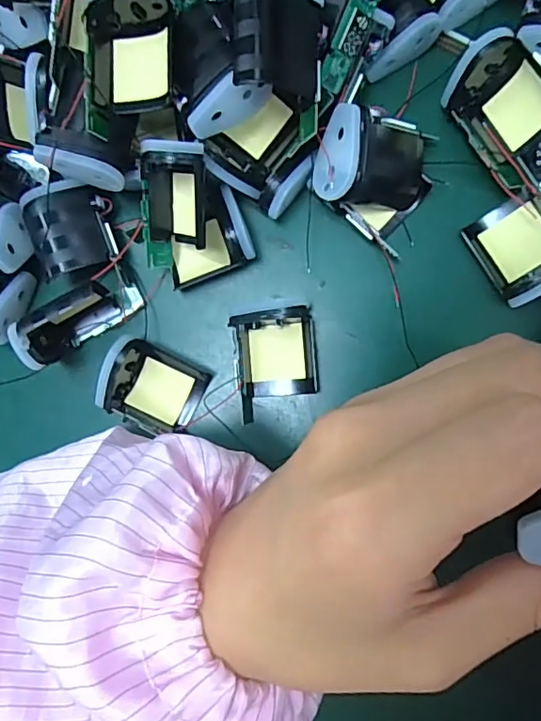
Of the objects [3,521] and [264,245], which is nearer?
[3,521]

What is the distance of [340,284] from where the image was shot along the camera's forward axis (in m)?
0.26

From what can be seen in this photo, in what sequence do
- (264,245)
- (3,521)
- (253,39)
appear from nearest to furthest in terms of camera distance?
(253,39) < (3,521) < (264,245)

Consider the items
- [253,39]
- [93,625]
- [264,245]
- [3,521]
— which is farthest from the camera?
[264,245]

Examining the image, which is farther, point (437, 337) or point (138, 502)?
point (437, 337)

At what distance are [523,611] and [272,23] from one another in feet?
0.68

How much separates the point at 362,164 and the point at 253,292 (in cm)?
7.8

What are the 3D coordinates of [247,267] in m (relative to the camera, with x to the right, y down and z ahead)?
(-0.011, -0.044, 0.258)

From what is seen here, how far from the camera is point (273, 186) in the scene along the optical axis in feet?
0.76

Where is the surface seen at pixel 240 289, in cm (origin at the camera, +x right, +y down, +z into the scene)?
(-1.4, -3.3, 25.9)

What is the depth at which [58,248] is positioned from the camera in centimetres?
24.7

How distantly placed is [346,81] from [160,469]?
0.17 metres

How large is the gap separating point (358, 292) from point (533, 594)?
15.7 centimetres

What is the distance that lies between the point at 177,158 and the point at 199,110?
0.02m

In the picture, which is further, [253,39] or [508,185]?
[508,185]

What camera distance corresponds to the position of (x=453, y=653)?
12.8 cm

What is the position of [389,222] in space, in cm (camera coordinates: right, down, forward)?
(5.4, -6.2, 24.6)

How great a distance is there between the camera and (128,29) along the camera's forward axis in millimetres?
215

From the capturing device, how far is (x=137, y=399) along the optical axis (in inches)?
9.91

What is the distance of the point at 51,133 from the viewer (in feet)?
0.71

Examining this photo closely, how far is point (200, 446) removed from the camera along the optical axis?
170 millimetres

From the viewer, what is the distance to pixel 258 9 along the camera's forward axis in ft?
0.65

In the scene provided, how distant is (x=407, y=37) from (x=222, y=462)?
0.632 feet
